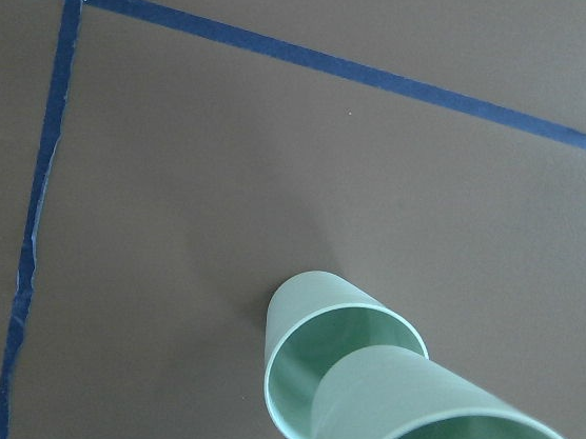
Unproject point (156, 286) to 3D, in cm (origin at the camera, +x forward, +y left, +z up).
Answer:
(27.7, 7.8, -3.8)

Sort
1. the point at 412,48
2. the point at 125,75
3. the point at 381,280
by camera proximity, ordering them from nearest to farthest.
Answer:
the point at 125,75
the point at 412,48
the point at 381,280

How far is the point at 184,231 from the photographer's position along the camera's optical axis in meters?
0.274

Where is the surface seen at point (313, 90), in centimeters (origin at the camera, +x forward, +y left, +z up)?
(27.1, -1.1, 7.1)

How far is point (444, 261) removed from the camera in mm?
304

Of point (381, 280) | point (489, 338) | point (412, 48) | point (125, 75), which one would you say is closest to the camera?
point (125, 75)

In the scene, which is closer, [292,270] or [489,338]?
[292,270]

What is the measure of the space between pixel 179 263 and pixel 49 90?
0.370 feet

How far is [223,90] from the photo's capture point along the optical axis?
263mm

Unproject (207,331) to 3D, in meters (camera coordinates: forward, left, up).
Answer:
(0.287, 0.051, -0.066)

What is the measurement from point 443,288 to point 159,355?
177 millimetres

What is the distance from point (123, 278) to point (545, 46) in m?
0.277

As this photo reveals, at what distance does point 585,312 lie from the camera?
12.94 inches

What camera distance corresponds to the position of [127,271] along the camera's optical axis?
0.894 ft

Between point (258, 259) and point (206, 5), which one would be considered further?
point (258, 259)

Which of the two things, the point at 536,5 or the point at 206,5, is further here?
the point at 536,5

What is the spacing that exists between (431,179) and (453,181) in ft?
0.047

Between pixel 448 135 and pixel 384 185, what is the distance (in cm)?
4.8

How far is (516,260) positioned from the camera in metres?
0.313

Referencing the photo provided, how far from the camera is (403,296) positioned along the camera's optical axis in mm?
304

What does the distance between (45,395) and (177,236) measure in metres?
0.121

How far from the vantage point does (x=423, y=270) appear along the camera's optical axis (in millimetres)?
303

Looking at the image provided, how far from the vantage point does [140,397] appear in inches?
11.34
